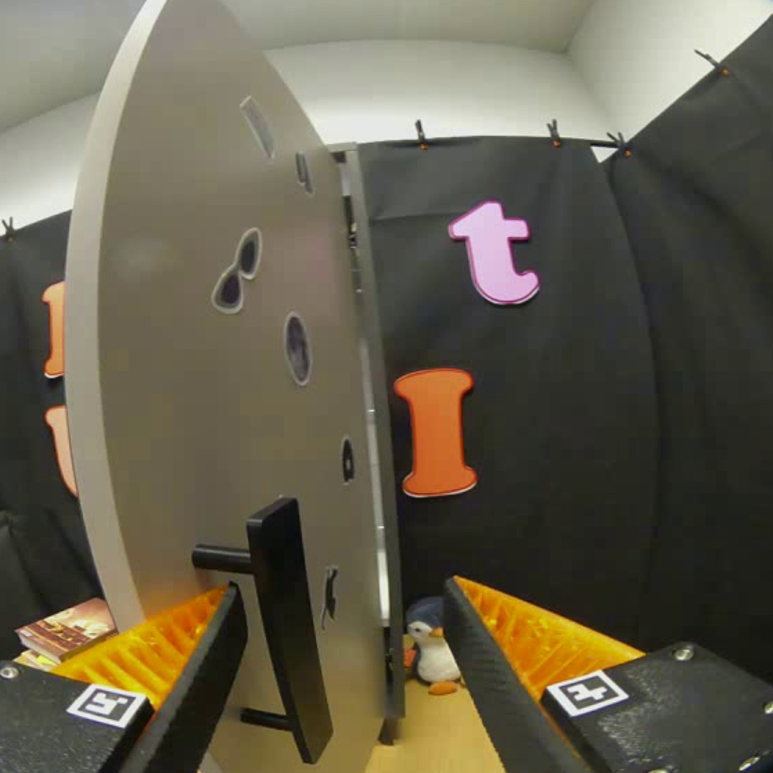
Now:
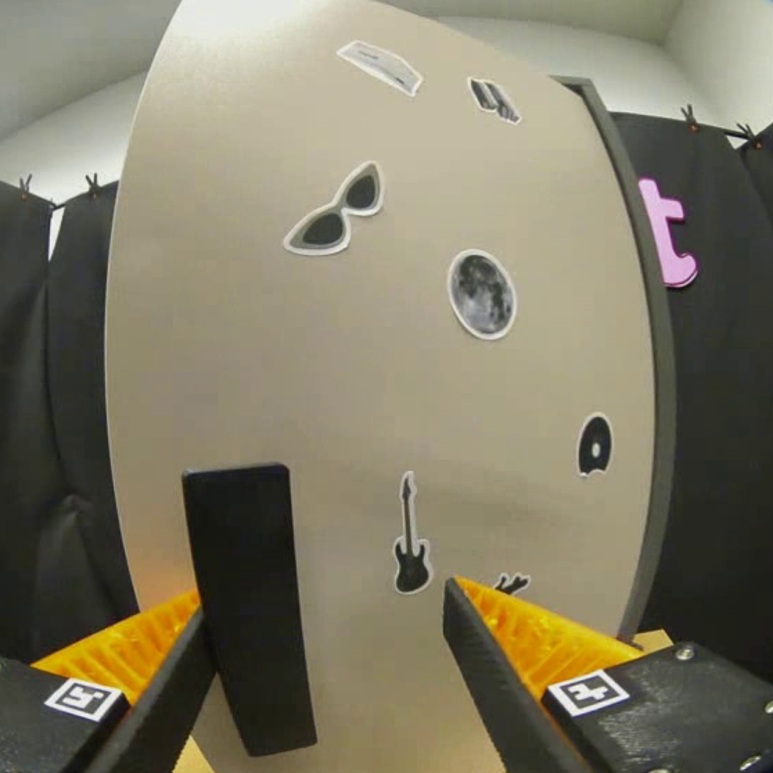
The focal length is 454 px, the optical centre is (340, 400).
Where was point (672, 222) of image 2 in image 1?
[514, 242]
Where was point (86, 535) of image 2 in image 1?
[19, 544]
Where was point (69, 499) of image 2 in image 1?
[2, 514]
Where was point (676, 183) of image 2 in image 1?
[524, 203]
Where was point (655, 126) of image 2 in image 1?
[516, 146]
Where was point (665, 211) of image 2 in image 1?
[507, 232]
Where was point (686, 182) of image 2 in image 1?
[536, 200]
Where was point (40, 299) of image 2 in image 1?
out of view
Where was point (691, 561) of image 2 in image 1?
[553, 551]
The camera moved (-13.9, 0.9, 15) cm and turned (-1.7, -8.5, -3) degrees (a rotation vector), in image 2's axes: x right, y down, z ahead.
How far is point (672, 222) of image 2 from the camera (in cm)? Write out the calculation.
Same point in image 1: (514, 242)
Lens distortion: too large to triangulate
Depth: about 67.5 cm
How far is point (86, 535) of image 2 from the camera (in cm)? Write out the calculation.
Same point in image 1: (19, 544)
Lens distortion: too large to triangulate
Depth: about 95.9 cm
